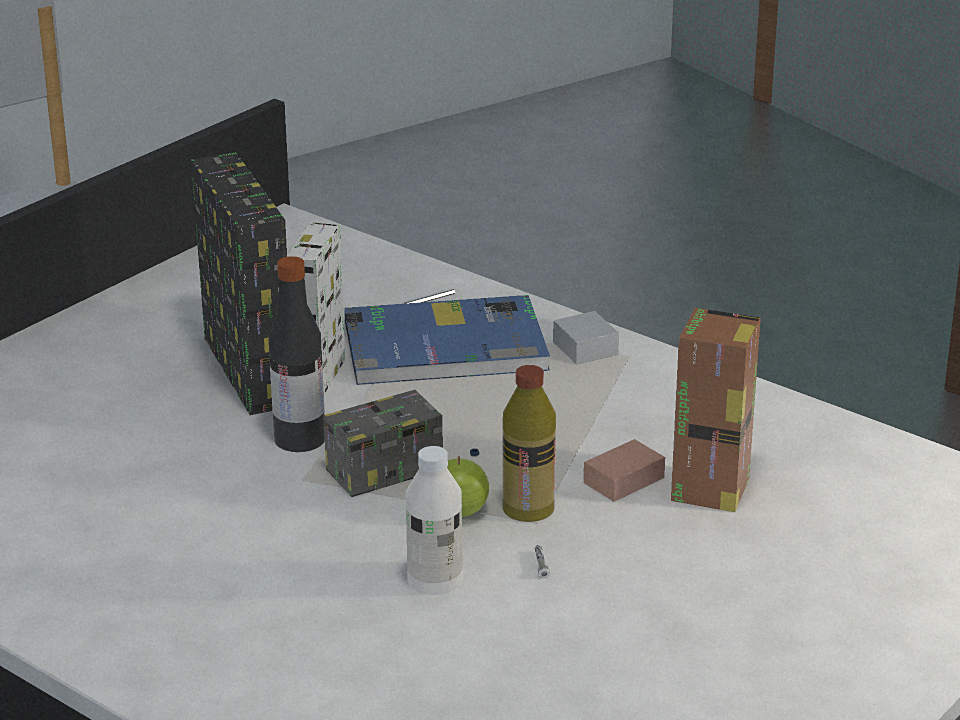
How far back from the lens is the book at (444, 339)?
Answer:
roughly 263 cm
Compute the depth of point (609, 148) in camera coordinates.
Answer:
roughly 539 cm
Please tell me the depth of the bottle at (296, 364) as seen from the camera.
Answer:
roughly 239 cm
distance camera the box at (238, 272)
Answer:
roughly 243 cm
